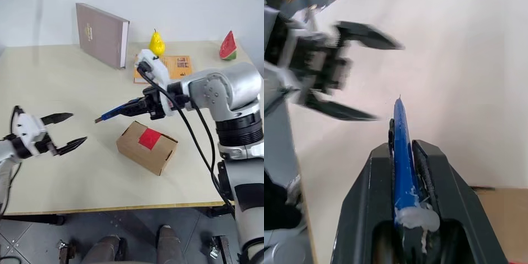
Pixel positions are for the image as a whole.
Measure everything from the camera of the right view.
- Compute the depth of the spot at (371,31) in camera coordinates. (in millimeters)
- 225mm
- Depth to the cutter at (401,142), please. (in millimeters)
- 84mm
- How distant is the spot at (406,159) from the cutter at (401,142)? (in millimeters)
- 11mm
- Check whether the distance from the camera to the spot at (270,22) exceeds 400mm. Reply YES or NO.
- NO
